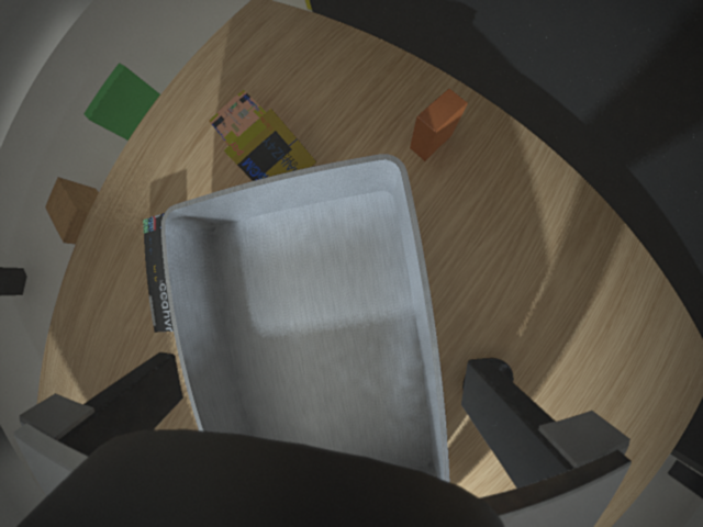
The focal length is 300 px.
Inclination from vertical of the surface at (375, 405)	90 degrees
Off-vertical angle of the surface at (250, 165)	53 degrees
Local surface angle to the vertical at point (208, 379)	0 degrees
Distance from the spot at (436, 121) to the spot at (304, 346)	28 cm
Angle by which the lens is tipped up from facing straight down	6 degrees
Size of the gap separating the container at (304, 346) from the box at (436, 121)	5 cm
